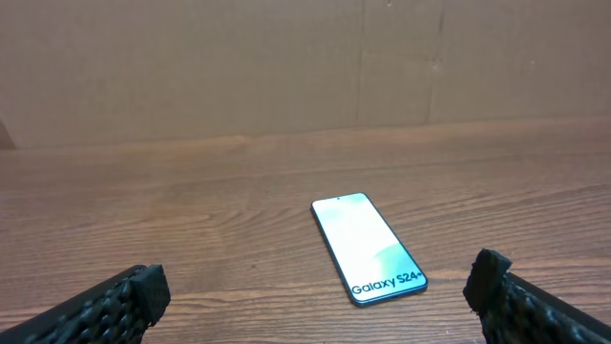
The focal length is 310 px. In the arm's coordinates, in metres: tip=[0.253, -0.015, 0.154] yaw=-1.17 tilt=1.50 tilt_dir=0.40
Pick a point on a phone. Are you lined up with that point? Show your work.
Phone: at (380, 272)
Going straight down, the gripper lands: below the picture
Gap right in the picture ≈ 0.069 m
Gap up in the picture ≈ 0.145 m
Picture right, in the arm's axes = (cos(yaw), sin(yaw)) = (cos(-1.17), sin(-1.17)) = (0.390, -0.921)
Picture up, in the arm's axes = (-sin(yaw), cos(yaw)) = (0.921, 0.390)
Move = gap right × picture right + gap up × picture up = 0.069 × (0.390, -0.921) + 0.145 × (0.921, 0.390) = (0.160, -0.007) m
New position = tip + move = (0.253, -0.015) + (0.160, -0.007) = (0.413, -0.022) m
Distance to move = √(0.160² + (-0.007)²) = 0.160 m
Lined up (within 0.02 m)? 0.160 ≥ 0.02, so no
